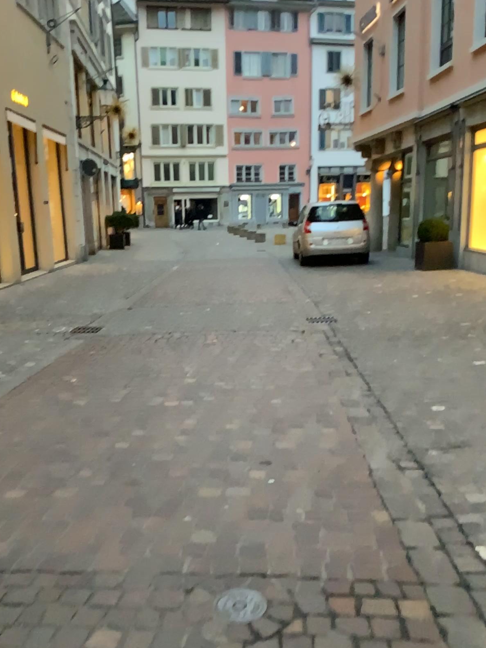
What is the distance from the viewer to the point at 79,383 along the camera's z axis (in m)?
4.91

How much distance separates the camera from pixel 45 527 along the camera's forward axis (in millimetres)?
2684

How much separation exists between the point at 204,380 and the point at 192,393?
11.8 inches

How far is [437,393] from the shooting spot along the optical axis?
445cm

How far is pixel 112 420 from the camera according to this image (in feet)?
13.4

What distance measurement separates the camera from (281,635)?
1.98 meters

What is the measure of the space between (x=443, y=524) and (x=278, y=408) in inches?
66.4

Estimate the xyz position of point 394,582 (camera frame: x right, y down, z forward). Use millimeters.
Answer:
(537, 918, 2276)

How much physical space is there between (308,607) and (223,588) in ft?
1.00

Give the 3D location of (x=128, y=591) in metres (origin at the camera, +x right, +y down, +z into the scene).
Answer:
(-0.40, 0.93, 2.20)

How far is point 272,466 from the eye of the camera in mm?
3325

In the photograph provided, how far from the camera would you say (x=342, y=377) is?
4915mm

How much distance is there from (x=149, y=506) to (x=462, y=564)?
1325mm

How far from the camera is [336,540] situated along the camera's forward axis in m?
2.57

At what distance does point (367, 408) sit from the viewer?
424 centimetres

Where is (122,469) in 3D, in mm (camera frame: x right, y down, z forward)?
(-624, 753, 3301)
